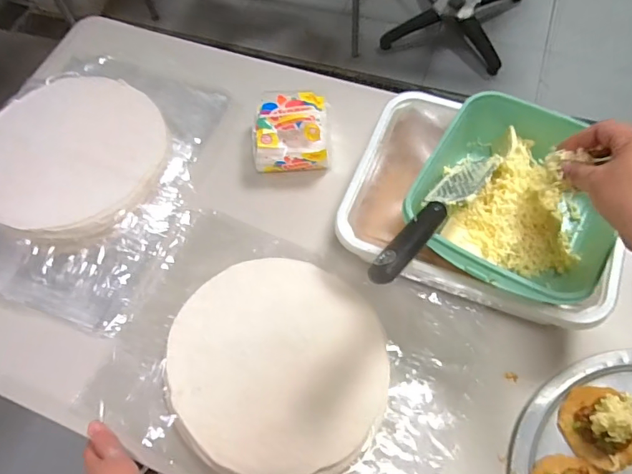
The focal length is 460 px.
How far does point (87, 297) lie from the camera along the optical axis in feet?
1.959

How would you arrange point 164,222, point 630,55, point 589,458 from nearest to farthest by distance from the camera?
point 589,458, point 164,222, point 630,55

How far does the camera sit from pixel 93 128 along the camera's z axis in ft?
2.238

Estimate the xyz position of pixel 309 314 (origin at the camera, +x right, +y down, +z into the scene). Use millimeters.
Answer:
(-8, 93, 559)

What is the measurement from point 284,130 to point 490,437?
0.452 metres

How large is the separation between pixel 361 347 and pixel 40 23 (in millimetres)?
1704

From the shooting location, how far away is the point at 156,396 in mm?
543

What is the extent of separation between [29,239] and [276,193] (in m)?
0.330

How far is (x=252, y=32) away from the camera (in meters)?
2.160

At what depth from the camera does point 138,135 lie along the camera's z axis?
68.3 centimetres

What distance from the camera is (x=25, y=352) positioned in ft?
1.885

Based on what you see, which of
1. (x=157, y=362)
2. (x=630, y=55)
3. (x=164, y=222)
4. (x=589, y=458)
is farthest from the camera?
(x=630, y=55)

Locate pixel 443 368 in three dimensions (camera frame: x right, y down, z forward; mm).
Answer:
(148, 154, 540)

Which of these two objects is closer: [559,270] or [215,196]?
[559,270]

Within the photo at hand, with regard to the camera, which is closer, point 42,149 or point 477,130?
point 477,130

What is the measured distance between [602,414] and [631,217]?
9.21 inches

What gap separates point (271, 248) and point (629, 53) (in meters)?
2.060

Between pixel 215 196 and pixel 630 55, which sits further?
pixel 630 55

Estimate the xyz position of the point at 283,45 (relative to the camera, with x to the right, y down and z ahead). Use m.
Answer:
(-0.153, -0.902, 2.187)

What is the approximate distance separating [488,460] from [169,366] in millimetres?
366

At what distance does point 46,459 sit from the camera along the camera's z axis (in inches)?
48.88

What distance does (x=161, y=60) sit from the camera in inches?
34.31

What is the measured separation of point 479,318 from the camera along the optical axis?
1.860 ft
